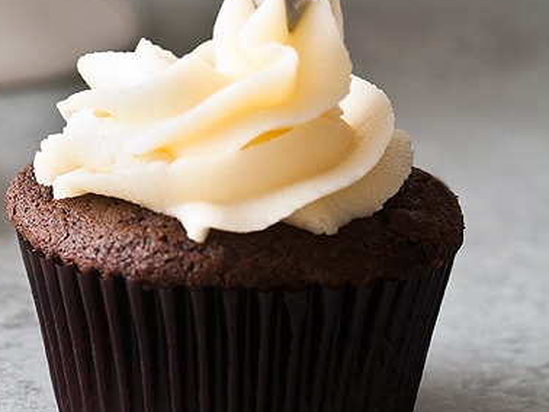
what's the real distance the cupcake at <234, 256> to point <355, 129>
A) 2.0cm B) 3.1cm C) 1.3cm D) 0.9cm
B) 3.1cm
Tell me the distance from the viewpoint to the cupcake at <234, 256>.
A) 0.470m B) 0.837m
A) 0.470m
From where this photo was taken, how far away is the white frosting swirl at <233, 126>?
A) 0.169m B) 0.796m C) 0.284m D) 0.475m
D) 0.475m
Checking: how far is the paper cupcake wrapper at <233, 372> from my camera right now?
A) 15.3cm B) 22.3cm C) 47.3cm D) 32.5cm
C) 47.3cm
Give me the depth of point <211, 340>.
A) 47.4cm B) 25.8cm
A) 47.4cm
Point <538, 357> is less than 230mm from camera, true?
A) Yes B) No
B) No
